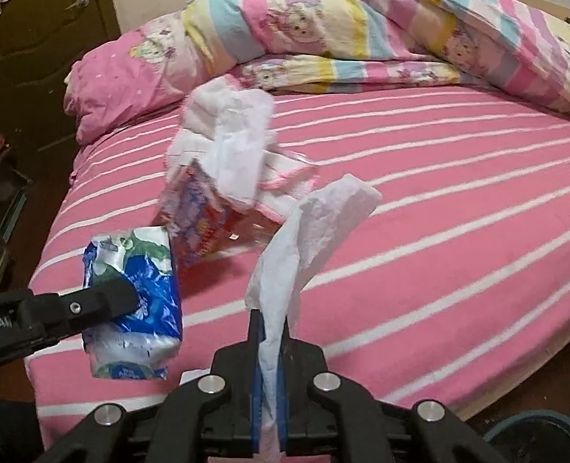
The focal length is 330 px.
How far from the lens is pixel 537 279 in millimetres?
302

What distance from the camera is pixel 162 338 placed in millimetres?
141

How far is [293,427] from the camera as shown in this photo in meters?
0.07

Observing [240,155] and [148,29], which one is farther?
[148,29]

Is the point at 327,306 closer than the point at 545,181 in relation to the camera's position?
Yes

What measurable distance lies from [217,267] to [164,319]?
0.18 meters

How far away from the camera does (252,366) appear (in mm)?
84

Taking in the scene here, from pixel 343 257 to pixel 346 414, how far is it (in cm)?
26.0

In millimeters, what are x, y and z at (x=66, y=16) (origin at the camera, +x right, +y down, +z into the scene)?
(-1107, -1132, 1159)

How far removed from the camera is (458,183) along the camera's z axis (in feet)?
1.32

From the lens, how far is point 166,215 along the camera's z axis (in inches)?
13.12

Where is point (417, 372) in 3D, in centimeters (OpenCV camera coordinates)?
(12.4, 12.9, 26.9)

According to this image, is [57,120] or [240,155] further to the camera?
[57,120]

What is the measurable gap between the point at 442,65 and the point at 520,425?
0.80 m

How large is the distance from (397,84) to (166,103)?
53.4 centimetres

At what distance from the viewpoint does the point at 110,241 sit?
6.40 inches

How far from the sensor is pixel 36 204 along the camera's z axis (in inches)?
58.03

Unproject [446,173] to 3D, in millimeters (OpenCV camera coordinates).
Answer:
(228, -82, 421)

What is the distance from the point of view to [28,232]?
1.28 metres

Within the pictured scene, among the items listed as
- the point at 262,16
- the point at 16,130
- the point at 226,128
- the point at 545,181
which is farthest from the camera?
the point at 16,130

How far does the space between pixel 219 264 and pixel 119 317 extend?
191 millimetres

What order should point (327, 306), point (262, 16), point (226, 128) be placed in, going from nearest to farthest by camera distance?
point (327, 306) < point (226, 128) < point (262, 16)

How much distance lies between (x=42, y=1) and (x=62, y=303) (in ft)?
6.31
